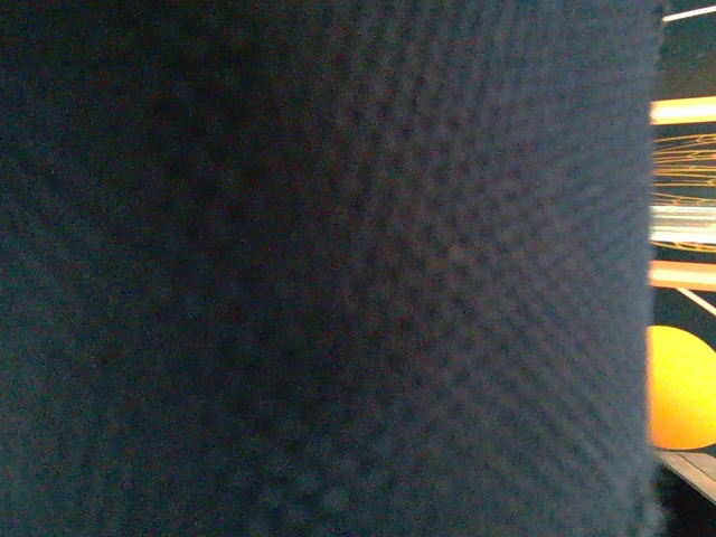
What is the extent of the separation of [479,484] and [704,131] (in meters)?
0.64

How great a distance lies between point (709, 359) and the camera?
24.84 inches

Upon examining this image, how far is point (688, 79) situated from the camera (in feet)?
1.51

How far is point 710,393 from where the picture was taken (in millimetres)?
617

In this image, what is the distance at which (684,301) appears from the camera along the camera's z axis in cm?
66.8

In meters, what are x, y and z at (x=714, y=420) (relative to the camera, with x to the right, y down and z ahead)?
(0.496, 0.206, 0.607)

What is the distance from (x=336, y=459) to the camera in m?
0.05

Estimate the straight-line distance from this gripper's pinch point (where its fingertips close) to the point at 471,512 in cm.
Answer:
3.8

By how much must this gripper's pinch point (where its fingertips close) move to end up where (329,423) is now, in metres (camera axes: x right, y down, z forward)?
(-0.005, -0.016, -0.042)

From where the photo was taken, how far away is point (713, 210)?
2.165 feet

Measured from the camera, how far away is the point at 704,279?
2.184ft

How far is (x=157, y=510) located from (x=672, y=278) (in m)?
0.82

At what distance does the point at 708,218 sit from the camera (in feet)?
2.18

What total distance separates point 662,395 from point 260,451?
0.77 meters

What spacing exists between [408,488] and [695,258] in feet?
2.67

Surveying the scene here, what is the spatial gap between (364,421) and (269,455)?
1.2 centimetres

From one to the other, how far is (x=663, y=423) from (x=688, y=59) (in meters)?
0.48

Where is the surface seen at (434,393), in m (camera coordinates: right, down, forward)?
(0.010, 0.015, 0.055)

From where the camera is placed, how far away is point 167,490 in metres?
0.05

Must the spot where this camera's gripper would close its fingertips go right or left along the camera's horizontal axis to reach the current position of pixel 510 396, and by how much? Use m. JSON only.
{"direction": "right", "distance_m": 0.019}

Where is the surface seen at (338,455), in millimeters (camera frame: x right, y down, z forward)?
(-2, 22, 53)
